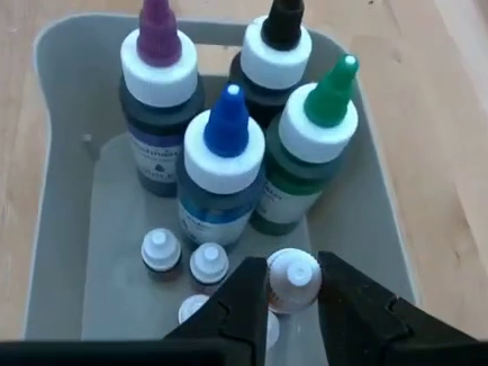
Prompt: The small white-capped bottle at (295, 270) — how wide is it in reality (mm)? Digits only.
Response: 12

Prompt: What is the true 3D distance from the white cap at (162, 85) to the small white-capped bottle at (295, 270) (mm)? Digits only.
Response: 83

